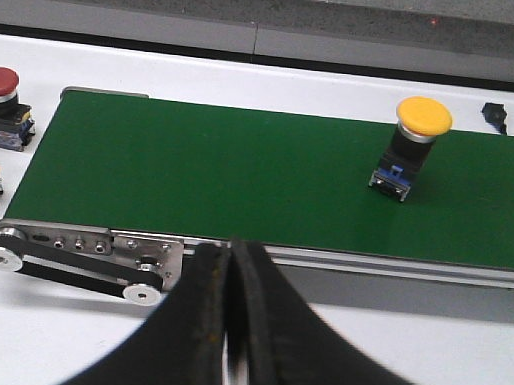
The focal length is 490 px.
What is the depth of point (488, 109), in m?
0.581
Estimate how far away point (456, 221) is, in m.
0.373
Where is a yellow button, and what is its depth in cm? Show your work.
Pixel: (424, 116)
Edge pixels: (398, 116), (451, 116)
Size in pixels = 451 − 398 = 53 px
Real size ≈ 3.6 cm
Distance from the camera = focal length × real size ÷ size in pixels = 490 × 3.6 ÷ 53 = 33.3 cm
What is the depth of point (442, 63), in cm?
60.5
